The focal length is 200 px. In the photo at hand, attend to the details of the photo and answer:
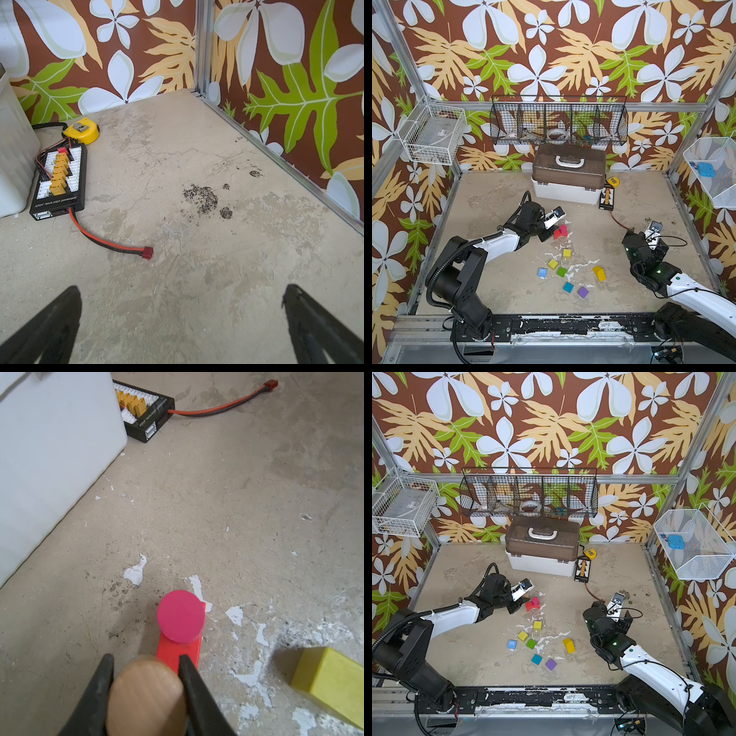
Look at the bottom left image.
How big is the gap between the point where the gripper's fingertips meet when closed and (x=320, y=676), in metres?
0.113

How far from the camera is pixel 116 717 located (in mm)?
70

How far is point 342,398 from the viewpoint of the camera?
0.903 feet

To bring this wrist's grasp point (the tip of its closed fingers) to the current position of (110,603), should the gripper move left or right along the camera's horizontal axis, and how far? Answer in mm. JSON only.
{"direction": "left", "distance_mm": 53}

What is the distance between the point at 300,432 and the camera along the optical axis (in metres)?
0.259

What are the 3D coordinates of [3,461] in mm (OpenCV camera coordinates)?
(-146, -71, 143)

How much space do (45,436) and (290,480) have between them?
24.5 cm

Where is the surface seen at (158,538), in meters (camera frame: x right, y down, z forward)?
(-0.027, -0.015, 0.217)

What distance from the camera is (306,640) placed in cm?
17.7

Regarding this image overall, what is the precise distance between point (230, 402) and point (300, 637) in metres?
0.267

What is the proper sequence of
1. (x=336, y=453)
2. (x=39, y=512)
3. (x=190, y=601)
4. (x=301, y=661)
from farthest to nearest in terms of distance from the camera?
(x=336, y=453)
(x=39, y=512)
(x=301, y=661)
(x=190, y=601)

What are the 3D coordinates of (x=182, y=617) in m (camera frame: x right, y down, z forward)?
(-0.001, 0.036, 0.127)

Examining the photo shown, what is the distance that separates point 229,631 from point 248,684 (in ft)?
0.118

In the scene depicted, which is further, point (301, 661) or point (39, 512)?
point (39, 512)

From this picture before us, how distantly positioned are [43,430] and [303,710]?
11.35 inches

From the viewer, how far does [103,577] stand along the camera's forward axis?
20.2 cm

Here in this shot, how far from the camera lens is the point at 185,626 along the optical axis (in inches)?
4.93

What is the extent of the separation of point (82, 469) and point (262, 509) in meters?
0.199

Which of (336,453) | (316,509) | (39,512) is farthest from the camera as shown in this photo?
(336,453)

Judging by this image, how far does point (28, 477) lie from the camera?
0.167 metres

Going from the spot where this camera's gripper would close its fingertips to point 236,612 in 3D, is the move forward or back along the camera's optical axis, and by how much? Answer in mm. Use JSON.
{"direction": "forward", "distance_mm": 93}

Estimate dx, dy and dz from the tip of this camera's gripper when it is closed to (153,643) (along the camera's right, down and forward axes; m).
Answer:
(-0.008, 0.023, 0.085)

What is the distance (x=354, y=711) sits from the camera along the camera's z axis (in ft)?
0.447

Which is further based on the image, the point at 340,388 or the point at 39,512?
the point at 340,388

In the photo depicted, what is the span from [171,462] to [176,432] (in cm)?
5.2

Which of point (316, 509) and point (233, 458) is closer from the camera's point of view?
point (316, 509)

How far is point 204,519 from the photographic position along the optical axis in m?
0.223
